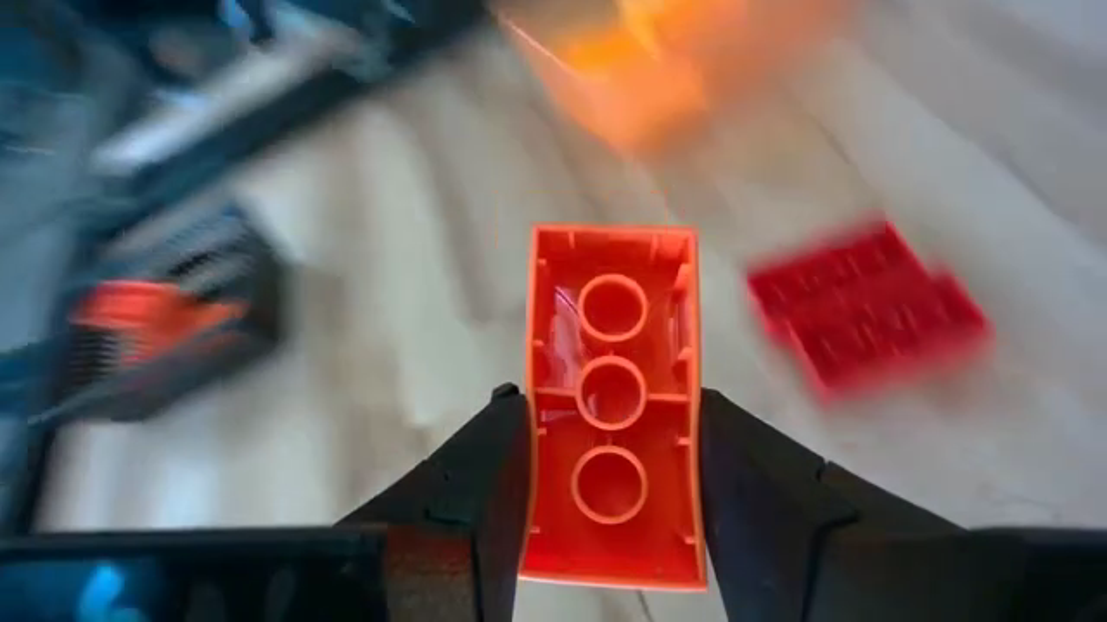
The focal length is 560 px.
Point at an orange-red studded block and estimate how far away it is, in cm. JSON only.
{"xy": [613, 313], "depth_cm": 10.9}
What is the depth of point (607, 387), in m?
0.105
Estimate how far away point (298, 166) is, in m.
0.461
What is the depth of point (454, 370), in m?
0.304
